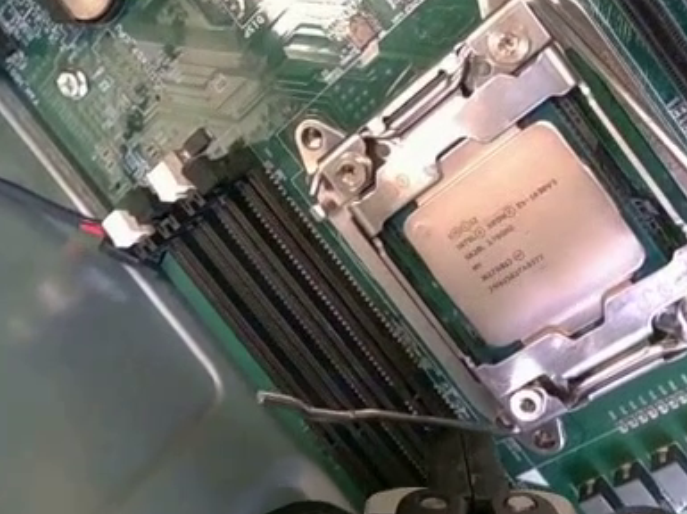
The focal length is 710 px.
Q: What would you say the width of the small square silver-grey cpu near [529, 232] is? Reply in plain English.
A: The small square silver-grey cpu near [529, 232]: about 43mm.
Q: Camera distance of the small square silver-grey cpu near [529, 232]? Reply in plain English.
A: I'd say 155mm.
